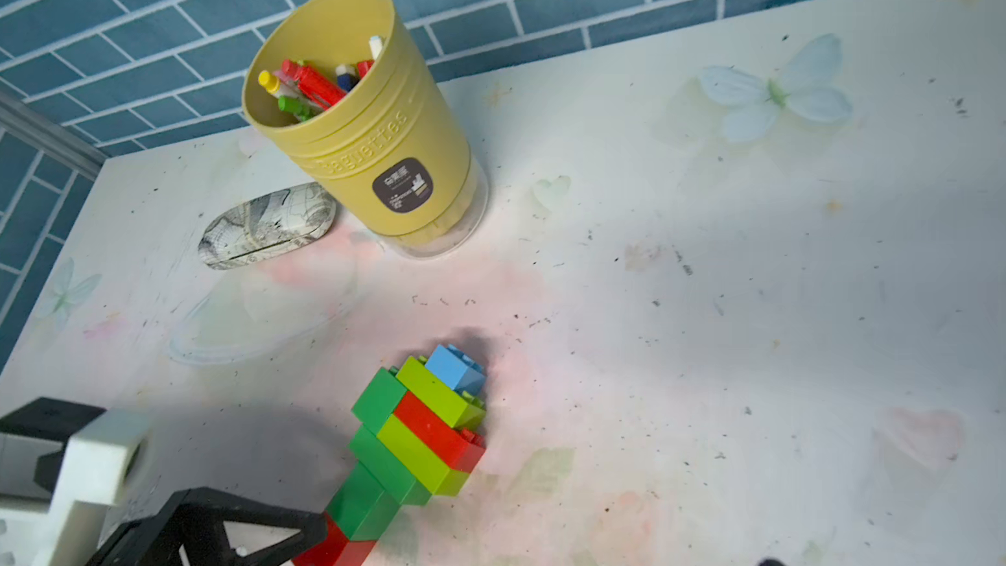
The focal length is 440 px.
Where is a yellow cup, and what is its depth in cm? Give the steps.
Position in the image: (383, 151)
Edge pixels: (300, 168), (440, 91)
Apparent span = √((440 − 300)² + (168 − 91)²) = 160 px
Real span ≈ 11.0 cm
Depth = focal length × real span ÷ apparent span = 440 × 11.0 ÷ 160 = 30.2 cm
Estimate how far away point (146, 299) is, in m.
0.528
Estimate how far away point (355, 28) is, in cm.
31.6
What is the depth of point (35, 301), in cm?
64.7
